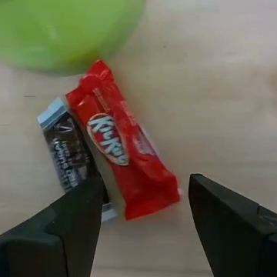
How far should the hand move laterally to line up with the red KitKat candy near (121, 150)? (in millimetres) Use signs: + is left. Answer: 12
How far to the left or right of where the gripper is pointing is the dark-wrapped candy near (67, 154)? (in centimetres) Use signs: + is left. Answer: 4.4
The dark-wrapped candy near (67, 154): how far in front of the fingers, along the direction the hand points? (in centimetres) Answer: 4.4
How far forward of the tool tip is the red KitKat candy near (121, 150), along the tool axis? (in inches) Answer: 1.2
